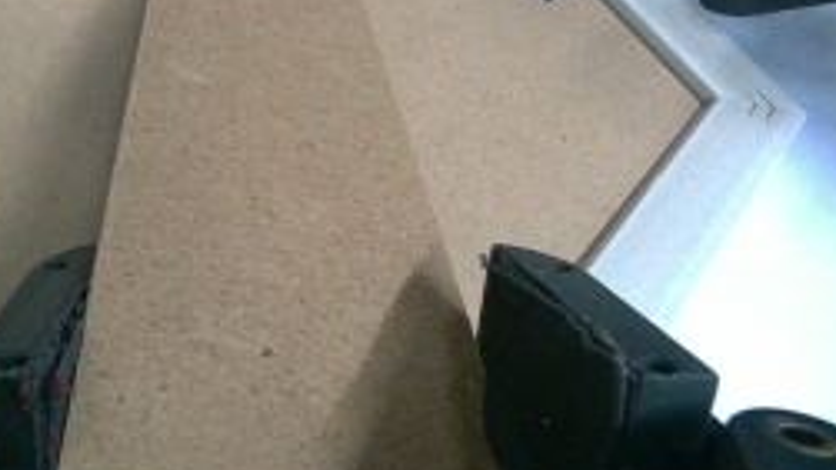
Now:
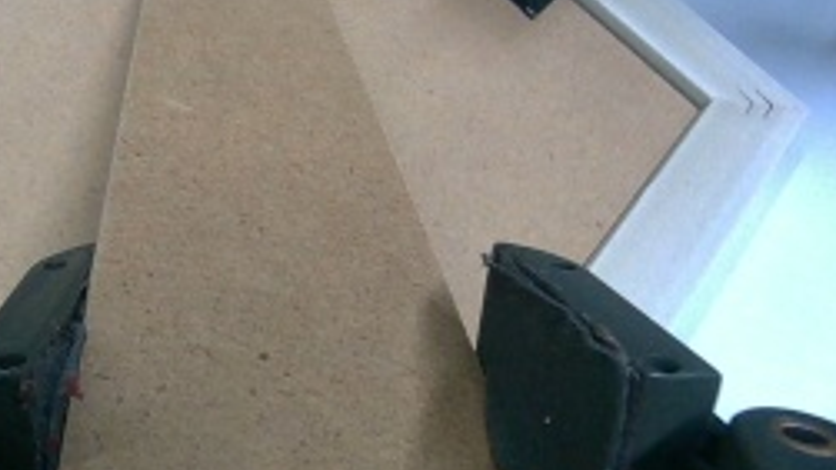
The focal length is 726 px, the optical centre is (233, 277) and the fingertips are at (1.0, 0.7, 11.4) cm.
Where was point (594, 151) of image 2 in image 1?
[605, 136]
